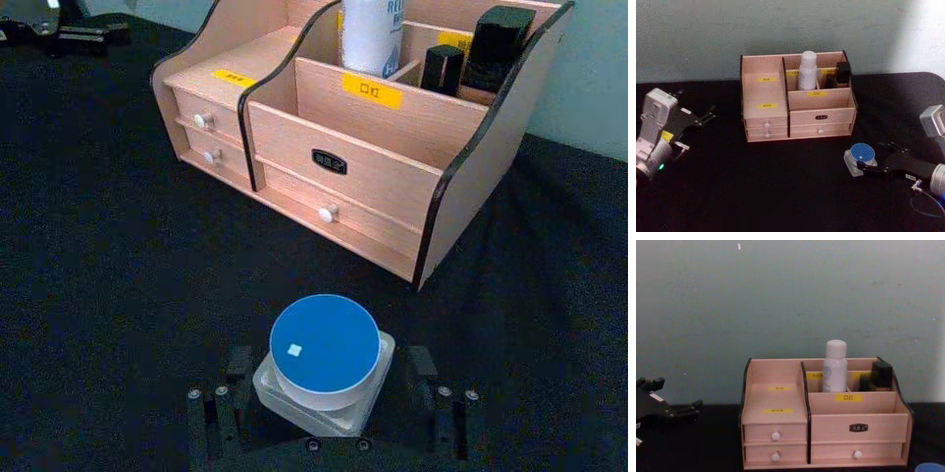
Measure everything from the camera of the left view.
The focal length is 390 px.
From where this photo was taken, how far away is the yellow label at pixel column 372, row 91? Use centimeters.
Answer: 28.0 centimeters.
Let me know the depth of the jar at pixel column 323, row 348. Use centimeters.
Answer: 18.3 centimeters.
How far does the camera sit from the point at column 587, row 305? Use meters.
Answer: 0.252 meters.
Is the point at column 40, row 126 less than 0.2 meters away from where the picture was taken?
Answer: No.
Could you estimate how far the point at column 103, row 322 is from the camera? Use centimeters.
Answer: 26.5 centimeters.
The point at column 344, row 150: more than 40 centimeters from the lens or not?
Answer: No.
